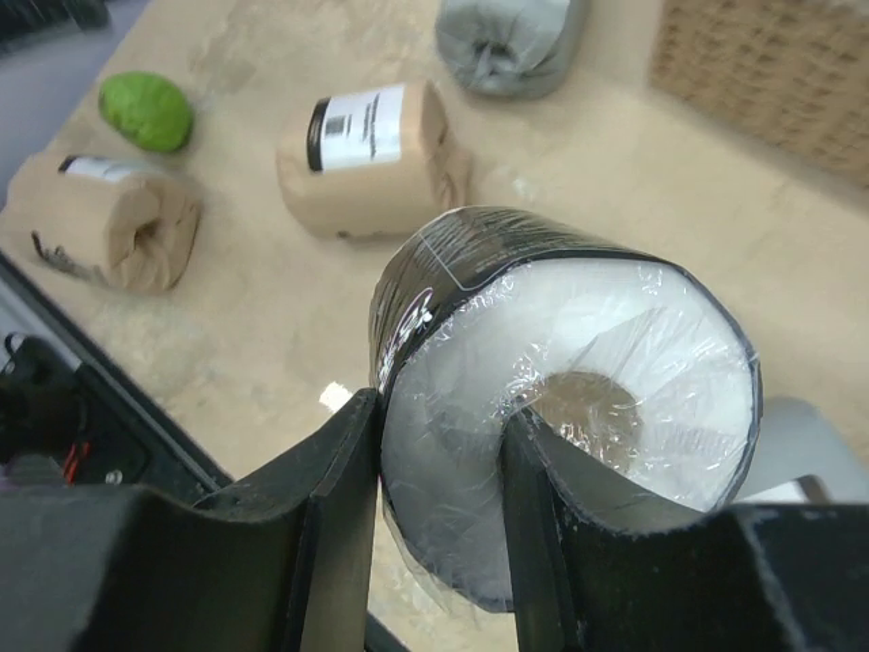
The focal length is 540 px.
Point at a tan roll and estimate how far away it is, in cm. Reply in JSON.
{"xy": [372, 163], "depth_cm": 36.2}
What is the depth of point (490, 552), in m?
0.12
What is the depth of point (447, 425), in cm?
11.7
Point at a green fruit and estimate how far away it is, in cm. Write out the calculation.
Position in the image: (143, 105)
Edge pixels: (145, 72), (145, 148)
Size in the image = 148 - 72 = 76 px
True size: about 6.8 cm
Distance from the camera = focal length * true size / size in the image = 540 * 6.8 / 76 = 48.3 cm
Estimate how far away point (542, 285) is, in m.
0.11
